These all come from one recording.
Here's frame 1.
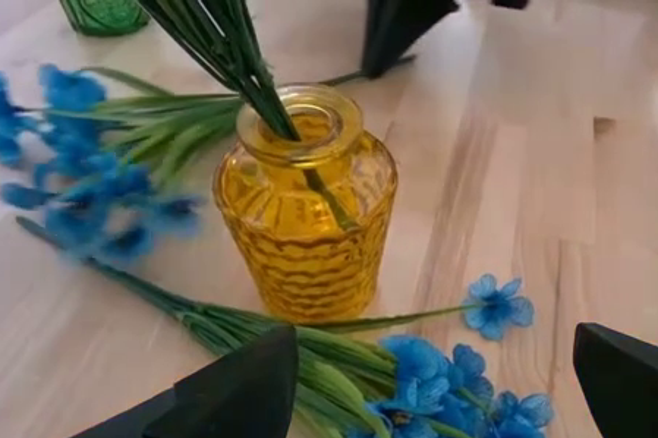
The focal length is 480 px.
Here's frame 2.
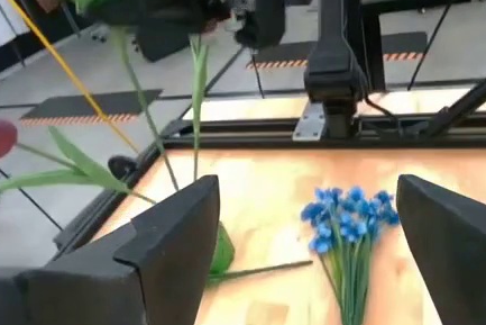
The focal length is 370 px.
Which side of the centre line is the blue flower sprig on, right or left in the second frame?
Right
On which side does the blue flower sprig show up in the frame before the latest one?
Left
